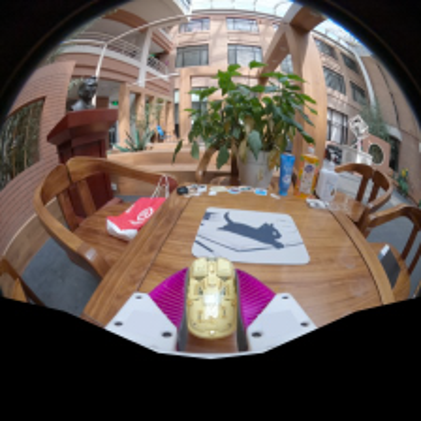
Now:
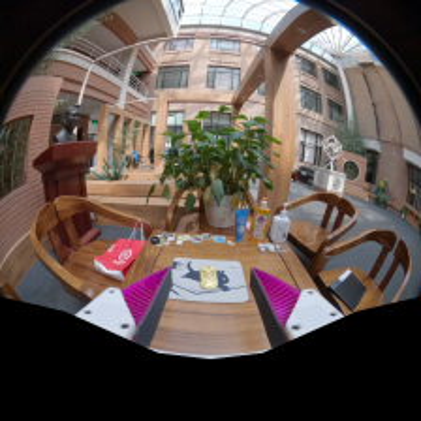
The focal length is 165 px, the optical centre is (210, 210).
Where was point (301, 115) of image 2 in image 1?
[326, 94]
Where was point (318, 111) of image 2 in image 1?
[342, 92]
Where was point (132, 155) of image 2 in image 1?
[156, 130]
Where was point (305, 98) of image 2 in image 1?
[328, 78]
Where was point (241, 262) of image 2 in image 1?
[291, 215]
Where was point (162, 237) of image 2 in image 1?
[191, 188]
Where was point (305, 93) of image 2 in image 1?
[328, 73]
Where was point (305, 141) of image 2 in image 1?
[331, 120]
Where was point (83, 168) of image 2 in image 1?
[103, 135]
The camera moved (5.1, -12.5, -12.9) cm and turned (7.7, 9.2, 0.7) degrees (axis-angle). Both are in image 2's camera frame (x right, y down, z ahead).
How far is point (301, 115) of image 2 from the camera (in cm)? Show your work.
In image 1: (326, 94)
Lens distortion: too large to triangulate
Depth by eye ≈ 622.6 cm
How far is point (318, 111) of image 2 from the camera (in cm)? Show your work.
In image 1: (342, 92)
Lens distortion: too large to triangulate
Depth by eye ≈ 591.7 cm
